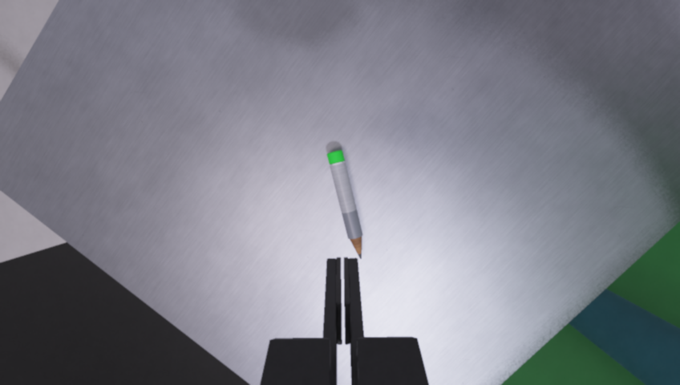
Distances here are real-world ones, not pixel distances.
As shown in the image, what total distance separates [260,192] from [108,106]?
0.649ft

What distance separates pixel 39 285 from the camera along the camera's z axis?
1.689 ft

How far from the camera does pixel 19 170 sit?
33.2 centimetres

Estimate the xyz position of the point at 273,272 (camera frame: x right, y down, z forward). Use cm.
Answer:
(-7.9, 9.6, 33.2)

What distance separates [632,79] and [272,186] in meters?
0.392

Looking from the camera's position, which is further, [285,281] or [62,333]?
[62,333]

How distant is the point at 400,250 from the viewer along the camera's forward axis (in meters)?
0.320

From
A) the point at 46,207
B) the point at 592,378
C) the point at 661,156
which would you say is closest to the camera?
the point at 661,156

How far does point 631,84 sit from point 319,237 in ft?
1.187

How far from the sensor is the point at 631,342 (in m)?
0.385

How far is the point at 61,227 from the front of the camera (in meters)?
0.339

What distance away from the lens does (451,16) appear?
28.3cm

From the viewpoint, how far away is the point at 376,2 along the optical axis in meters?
0.285

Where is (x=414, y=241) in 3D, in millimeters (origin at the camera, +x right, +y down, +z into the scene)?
(86, 56, 317)

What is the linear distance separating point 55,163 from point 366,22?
0.393 meters

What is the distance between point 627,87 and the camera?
0.283 m

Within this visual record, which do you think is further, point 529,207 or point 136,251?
point 136,251

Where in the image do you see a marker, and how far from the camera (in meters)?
(346, 199), 0.297 meters
